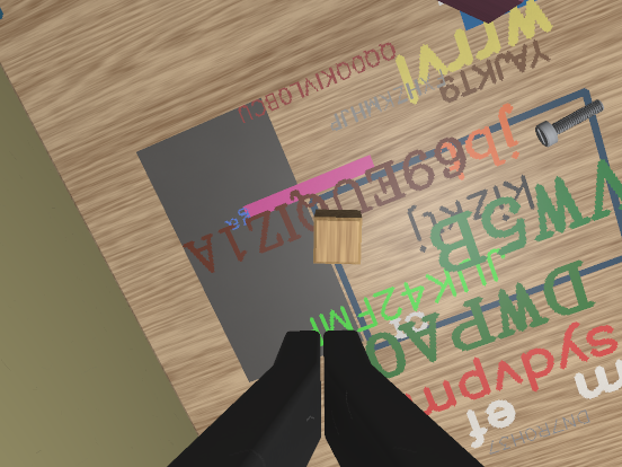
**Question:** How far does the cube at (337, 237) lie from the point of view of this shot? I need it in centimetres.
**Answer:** Roughly 22.1 centimetres from the viewpoint.

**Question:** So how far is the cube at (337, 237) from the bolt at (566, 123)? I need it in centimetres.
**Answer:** Somewhere around 11.6 centimetres.

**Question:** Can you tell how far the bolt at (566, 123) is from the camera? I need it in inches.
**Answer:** I'd estimate 8.6 inches.

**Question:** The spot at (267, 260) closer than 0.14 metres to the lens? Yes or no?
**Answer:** no

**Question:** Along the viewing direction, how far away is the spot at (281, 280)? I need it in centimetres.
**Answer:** It's roughly 25.0 centimetres from the lens.

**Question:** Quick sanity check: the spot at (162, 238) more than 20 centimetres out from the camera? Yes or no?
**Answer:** yes

